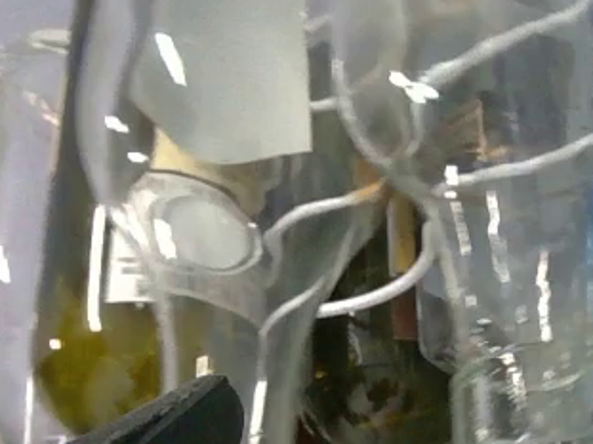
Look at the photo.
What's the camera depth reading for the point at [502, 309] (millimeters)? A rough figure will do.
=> 207 millimetres.
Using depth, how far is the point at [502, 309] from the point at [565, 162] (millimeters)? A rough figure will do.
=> 42 millimetres.
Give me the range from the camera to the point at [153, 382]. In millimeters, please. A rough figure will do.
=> 275 millimetres.
